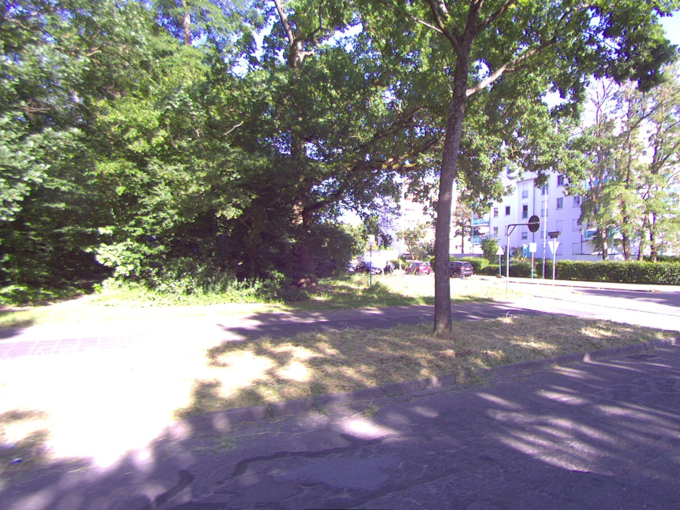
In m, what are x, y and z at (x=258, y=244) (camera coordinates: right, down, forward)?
(-2.97, -0.38, 15.38)

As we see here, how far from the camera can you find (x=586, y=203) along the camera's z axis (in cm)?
4006

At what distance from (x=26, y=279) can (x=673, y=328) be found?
21.7m

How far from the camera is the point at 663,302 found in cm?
1608

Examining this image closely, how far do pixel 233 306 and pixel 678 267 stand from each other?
102 ft

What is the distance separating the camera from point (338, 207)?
21.9 m

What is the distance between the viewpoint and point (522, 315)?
10383 mm

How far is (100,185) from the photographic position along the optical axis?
46.6 ft

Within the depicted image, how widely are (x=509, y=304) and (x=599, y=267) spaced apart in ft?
81.5

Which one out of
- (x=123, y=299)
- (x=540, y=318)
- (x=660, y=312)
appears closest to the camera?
(x=540, y=318)

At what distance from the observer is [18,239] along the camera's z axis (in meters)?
16.6

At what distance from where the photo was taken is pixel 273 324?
8935mm

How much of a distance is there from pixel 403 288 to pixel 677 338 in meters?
9.91

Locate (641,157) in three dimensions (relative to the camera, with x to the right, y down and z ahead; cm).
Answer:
(2343, -725, 3194)

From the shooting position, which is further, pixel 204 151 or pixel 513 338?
pixel 204 151

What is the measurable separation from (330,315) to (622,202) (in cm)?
3200

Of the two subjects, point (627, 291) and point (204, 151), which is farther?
point (627, 291)

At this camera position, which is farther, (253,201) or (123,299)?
(253,201)

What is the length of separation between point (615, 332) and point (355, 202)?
33.5 feet

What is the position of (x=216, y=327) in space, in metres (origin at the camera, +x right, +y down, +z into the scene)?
(-2.46, 1.38, 8.40)

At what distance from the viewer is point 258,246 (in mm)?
14863

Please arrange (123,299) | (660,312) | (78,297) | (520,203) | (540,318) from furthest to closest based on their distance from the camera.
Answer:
(520,203)
(78,297)
(660,312)
(123,299)
(540,318)

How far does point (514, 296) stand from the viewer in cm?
1589
